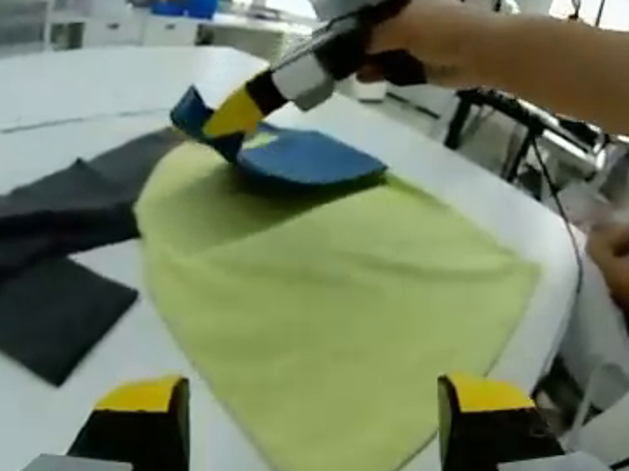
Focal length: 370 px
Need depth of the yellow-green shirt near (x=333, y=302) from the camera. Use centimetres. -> 26.0 centimetres.
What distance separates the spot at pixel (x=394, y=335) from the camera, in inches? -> 9.7 inches.
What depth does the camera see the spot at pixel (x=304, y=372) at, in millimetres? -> 206 millimetres.
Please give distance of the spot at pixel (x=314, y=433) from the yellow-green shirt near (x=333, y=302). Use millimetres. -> 103 millimetres.
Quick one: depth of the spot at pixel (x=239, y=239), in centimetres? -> 29.2 centimetres.
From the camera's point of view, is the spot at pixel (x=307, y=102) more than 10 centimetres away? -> Yes.
